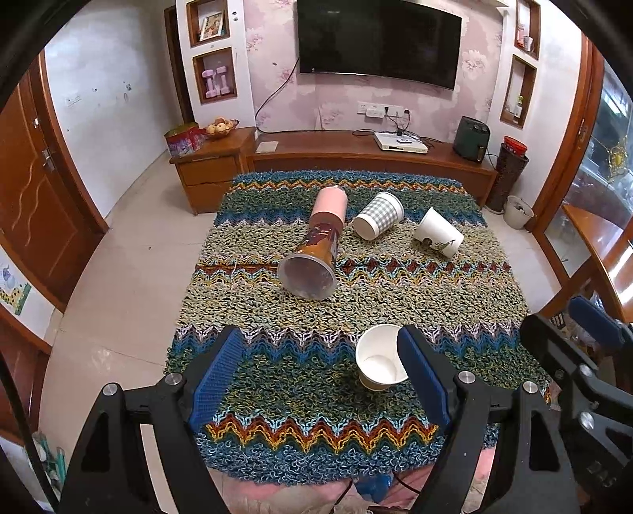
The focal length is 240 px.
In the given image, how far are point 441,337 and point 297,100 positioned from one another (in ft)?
5.629

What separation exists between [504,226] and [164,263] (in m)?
2.467

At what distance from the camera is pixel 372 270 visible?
1.394 feet

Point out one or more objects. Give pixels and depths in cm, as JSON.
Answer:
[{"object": "wooden TV cabinet", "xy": [356, 154], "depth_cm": 135.6}, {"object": "brown sleeve", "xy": [379, 362], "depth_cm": 30.6}, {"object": "tall brown printed cup", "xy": [315, 255], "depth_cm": 34.4}, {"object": "pink tumbler", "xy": [329, 204], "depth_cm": 44.6}, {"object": "green checked cup", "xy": [378, 216], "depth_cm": 43.3}, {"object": "knitted zigzag cloth", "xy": [356, 293], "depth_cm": 39.4}]

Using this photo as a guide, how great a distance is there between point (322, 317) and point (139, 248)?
5.463ft

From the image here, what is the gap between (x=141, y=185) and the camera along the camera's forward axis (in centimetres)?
198.4

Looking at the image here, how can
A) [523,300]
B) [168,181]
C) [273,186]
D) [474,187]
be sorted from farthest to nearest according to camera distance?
[168,181] → [474,187] → [273,186] → [523,300]

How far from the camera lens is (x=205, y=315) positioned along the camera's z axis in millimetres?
371

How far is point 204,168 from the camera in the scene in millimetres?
1309

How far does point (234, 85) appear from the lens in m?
1.245

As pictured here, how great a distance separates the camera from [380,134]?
148.0 centimetres

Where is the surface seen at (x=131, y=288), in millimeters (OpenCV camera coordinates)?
(-1167, 149, 1196)

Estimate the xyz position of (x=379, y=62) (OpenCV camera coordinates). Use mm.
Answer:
(404, -1325, 1144)

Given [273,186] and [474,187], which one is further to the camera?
[474,187]

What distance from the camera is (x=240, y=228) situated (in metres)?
0.500

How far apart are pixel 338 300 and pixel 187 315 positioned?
0.857 feet

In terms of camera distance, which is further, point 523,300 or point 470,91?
point 470,91

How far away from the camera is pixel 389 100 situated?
1.394 meters
